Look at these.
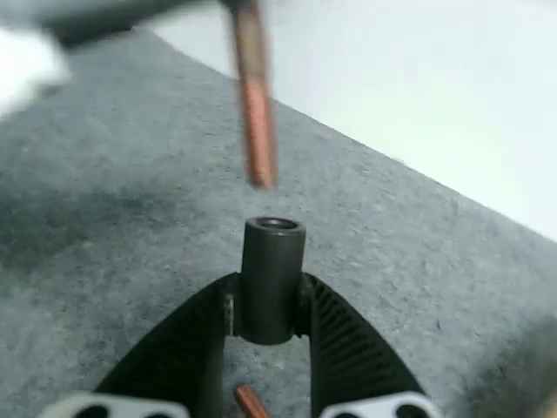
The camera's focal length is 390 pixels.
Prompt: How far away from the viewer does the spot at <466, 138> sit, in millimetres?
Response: 427

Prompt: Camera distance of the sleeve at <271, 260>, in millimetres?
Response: 115

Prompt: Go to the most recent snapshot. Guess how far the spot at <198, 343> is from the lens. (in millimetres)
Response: 92

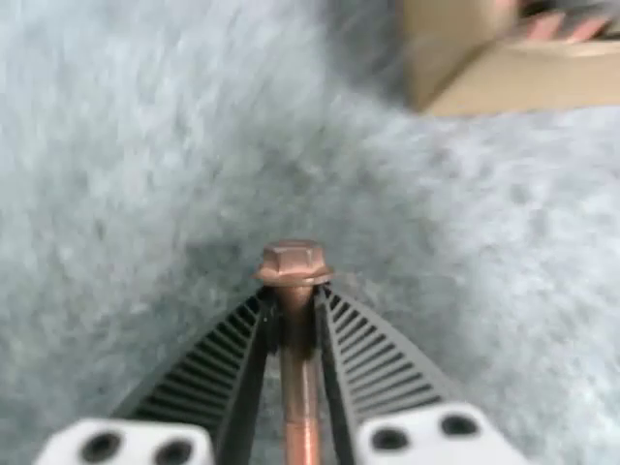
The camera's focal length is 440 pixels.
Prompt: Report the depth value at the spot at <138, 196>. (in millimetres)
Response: 149

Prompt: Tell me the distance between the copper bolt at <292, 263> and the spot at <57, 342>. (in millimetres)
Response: 79

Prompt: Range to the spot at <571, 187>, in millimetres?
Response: 175

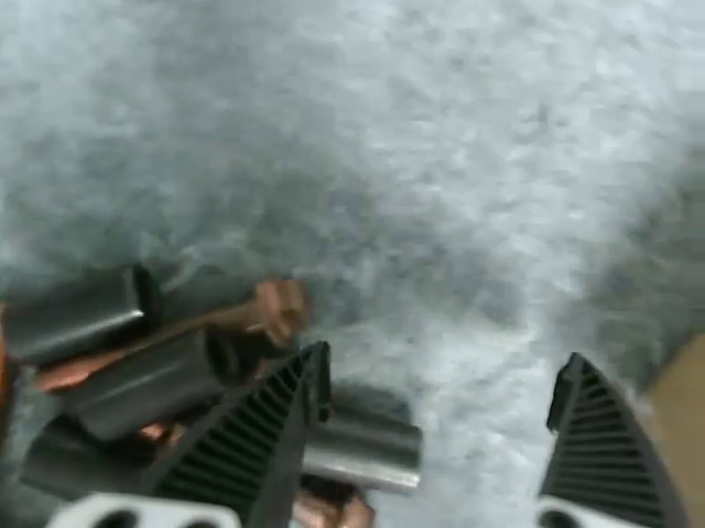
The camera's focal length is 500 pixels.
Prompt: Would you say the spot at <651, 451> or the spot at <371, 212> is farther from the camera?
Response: spot at <371, 212>

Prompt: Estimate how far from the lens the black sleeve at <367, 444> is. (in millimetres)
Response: 130

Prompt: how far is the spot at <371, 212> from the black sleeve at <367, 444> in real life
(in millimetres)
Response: 64

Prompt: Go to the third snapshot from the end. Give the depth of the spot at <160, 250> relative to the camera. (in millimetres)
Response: 277

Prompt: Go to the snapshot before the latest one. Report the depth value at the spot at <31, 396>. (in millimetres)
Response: 132

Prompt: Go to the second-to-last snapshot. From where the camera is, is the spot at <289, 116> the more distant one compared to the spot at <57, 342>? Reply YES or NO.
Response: YES

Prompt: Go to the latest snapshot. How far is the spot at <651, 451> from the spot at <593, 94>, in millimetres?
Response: 103

